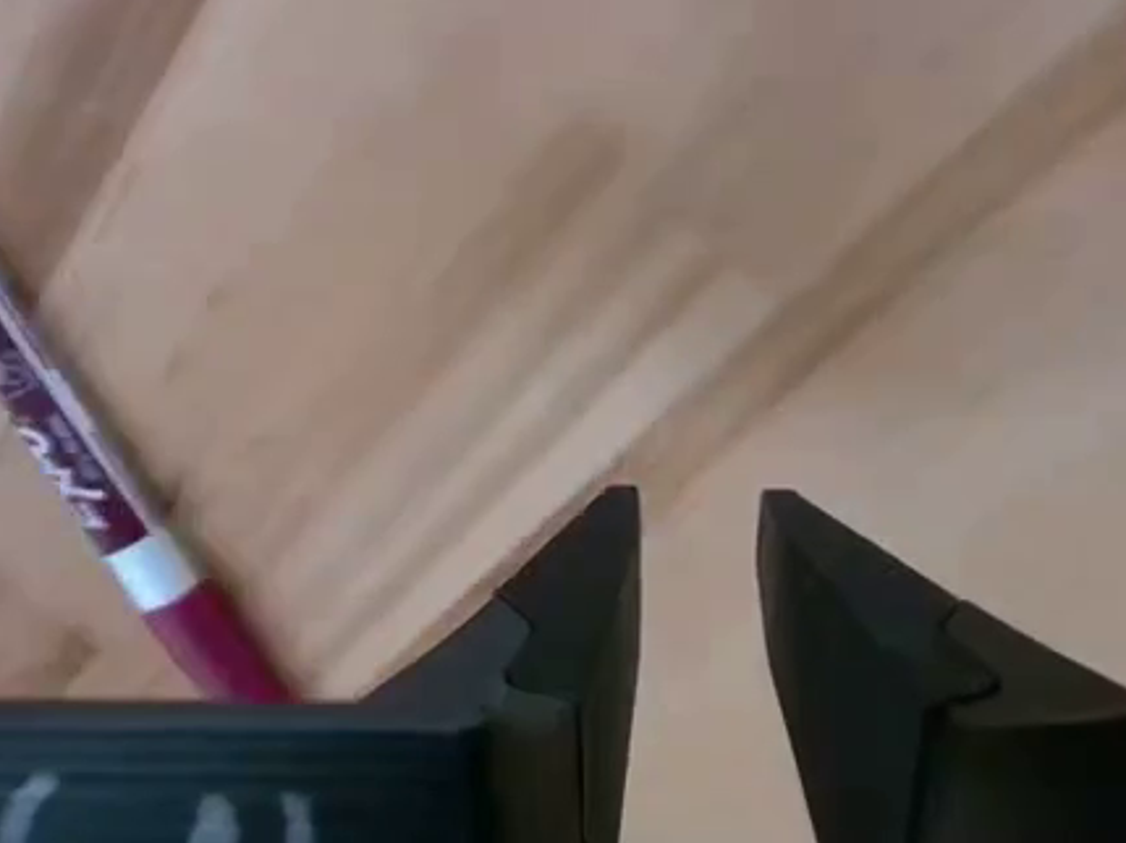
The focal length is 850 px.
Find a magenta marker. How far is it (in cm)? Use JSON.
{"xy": [197, 627], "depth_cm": 16.3}
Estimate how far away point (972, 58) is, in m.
0.105
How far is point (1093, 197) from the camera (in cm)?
10.9
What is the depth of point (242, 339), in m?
0.143
